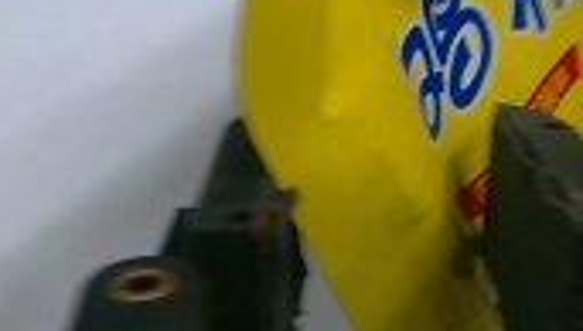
Of the point at (359, 203) and the point at (5, 148), which is a longer way from the camera? Tell me briefly. Answer: The point at (5, 148) is further away.
Let me know the depth of the point at (189, 264). Tell me briefly. Answer: Estimated at 3.0 inches.
Give me the direct distance from the point at (506, 148) to the point at (523, 250). Tell me briefly. Answer: About 0.5 inches apart.
From where this photo was taken, how far away is the point at (482, 25)? Tell me briefly. Answer: The depth is 4.7 inches.
